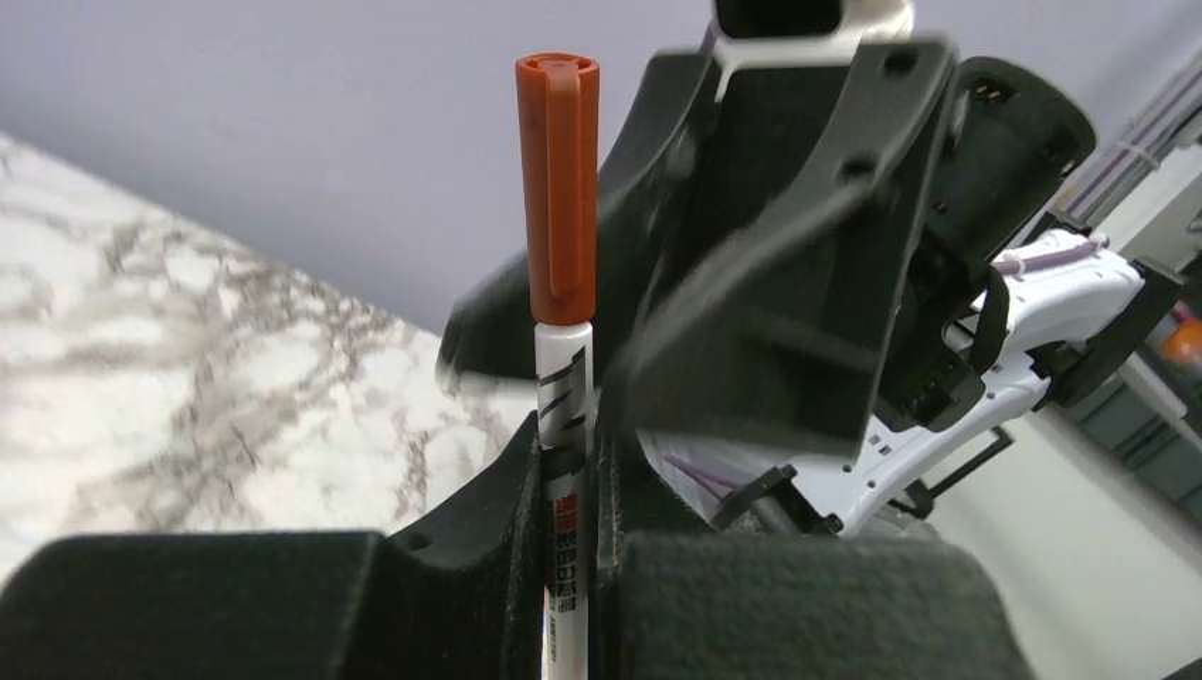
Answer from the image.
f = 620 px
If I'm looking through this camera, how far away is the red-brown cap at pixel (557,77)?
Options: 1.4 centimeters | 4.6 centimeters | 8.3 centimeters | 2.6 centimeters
8.3 centimeters
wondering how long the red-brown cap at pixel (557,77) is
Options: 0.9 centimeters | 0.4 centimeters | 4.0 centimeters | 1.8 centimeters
4.0 centimeters
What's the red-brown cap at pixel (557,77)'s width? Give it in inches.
0.4 inches
